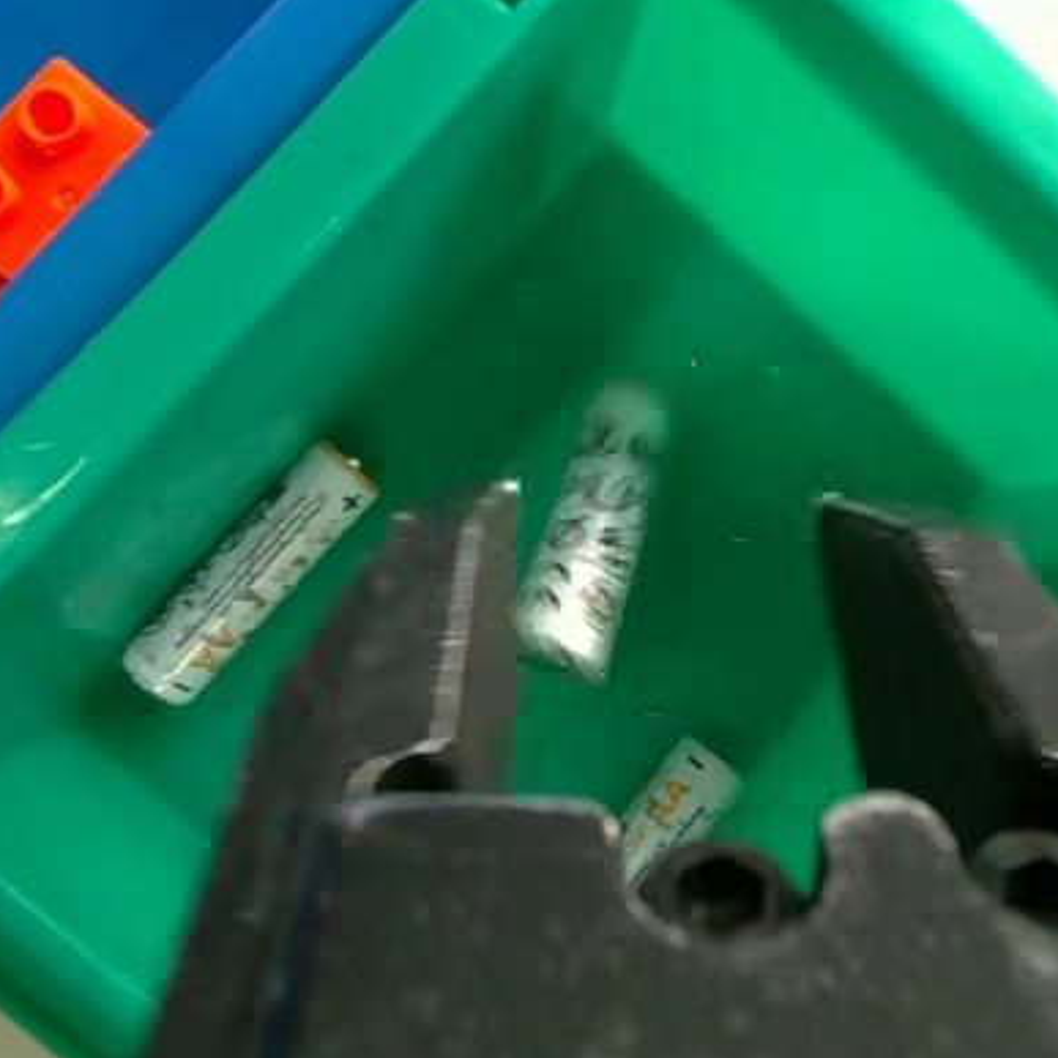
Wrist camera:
[request] The battery is the destination. Which way should the small orange two-stud plastic brick @ [53, 143] be pushed: left or right?
[reply] right
[request] Toward the small orange two-stud plastic brick @ [53, 143], does the battery need to move up or down in the image?
[reply] up
[request] Is the battery narrow enough to fit in a gripper that opens to 1.1 inches? Return a boolean.
[reply] true
